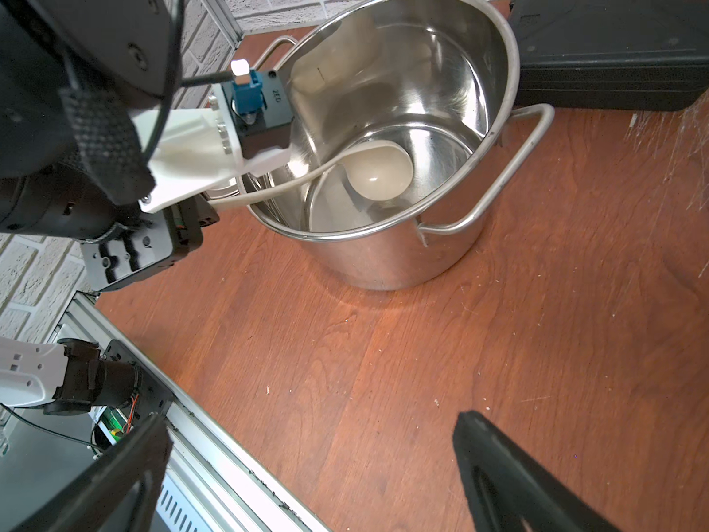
Has the point at (472, 54) got more than 0.61 metres of space between it and the camera? -> No
Depth-wise, the point at (313, 378) or the point at (551, 354): which comes first? -> The point at (551, 354)
Would the point at (187, 310) be farther from the viewpoint than the point at (117, 226)? -> Yes
The point at (133, 249) or the point at (496, 373), which one's closer? -> The point at (133, 249)
What's the as-the-crow-flies distance from the point at (551, 354) to the point at (133, 249)? In metres, please. -> 0.37 metres
